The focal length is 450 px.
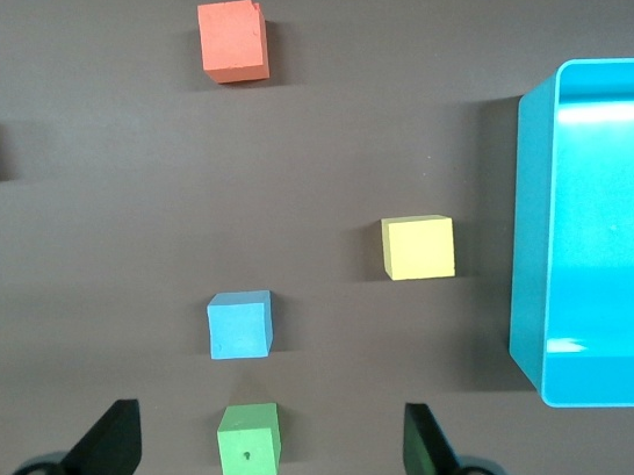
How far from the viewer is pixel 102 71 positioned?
19.81 inches

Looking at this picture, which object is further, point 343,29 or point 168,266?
point 168,266

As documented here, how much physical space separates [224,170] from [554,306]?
41.5cm

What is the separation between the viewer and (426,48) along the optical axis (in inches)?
19.56

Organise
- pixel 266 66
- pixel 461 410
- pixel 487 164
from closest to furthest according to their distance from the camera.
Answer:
pixel 266 66
pixel 487 164
pixel 461 410

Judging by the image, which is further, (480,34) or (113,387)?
(113,387)

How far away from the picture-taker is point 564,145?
1.656ft

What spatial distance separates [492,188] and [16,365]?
61.6cm

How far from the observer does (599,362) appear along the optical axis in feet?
1.690

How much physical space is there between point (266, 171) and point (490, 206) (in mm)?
259

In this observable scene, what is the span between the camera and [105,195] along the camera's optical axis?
20.47 inches

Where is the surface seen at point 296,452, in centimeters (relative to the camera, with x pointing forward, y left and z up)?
(55.7, 2.6, -27.1)

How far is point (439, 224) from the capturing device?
0.451 m

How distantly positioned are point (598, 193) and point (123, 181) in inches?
21.33

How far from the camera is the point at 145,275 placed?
531mm

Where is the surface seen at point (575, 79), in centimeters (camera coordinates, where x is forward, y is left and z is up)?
(43.8, -24.8, 15.2)

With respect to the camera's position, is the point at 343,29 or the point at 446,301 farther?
the point at 446,301

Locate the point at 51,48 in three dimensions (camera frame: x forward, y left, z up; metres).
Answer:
(0.501, 0.300, 0.214)

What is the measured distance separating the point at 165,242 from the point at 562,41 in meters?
0.496

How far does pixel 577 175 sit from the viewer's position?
509 millimetres

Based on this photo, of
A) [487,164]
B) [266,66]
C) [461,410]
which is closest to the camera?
[266,66]

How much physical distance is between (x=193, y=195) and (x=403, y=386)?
0.339 m

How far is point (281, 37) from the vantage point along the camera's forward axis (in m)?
0.497
